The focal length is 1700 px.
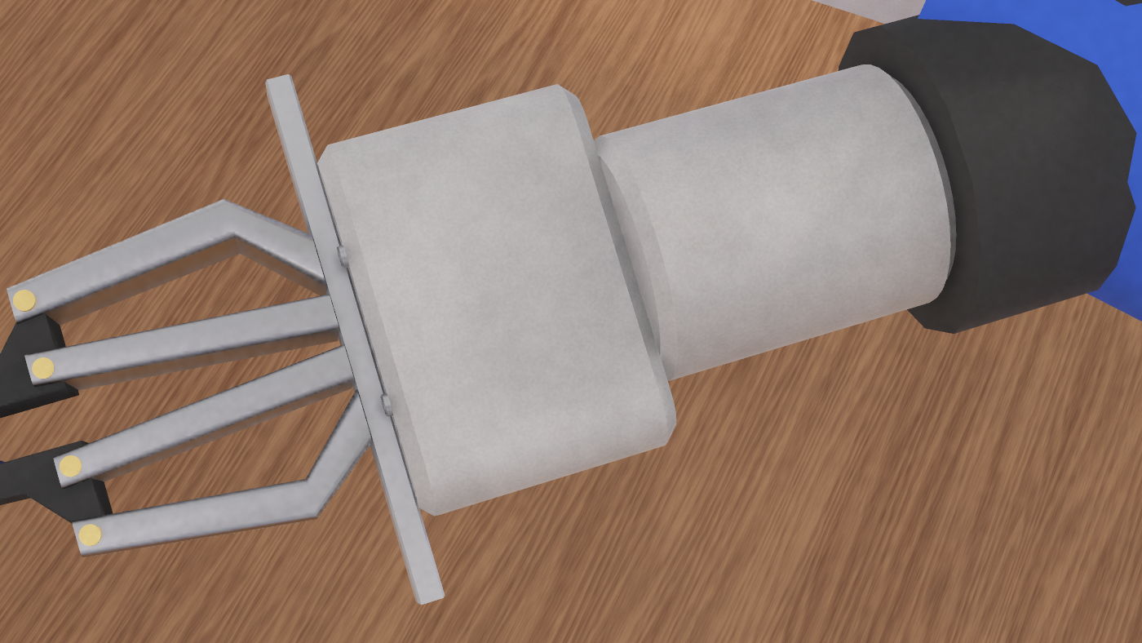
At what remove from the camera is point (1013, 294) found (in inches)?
15.28

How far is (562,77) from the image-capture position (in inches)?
58.37

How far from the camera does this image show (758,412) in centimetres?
129.6

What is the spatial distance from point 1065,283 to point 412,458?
156 mm

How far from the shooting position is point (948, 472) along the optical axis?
126.4cm

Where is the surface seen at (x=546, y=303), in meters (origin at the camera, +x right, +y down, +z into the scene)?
(-0.005, -0.004, 0.375)

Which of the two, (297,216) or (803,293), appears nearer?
(803,293)

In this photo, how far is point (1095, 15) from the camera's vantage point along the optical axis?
1.242ft

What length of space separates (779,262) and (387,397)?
90 millimetres

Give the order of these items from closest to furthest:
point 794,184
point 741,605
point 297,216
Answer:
point 794,184, point 741,605, point 297,216

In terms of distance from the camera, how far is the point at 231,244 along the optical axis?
376mm

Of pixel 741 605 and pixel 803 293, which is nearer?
pixel 803 293

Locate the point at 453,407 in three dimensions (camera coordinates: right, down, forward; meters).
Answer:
(-0.025, 0.019, 0.369)

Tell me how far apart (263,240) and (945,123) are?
5.97 inches

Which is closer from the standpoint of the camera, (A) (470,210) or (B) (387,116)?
(A) (470,210)

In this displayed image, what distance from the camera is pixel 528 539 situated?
1.24m

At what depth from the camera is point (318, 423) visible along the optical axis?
1.30 meters

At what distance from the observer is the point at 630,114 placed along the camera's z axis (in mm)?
1458

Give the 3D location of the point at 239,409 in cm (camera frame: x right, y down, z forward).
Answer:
(-7.1, 1.9, 36.4)

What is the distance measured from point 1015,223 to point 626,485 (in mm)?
904

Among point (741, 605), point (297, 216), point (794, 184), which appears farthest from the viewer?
point (297, 216)

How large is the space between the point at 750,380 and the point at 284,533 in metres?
0.37

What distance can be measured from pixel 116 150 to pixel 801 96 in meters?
1.16
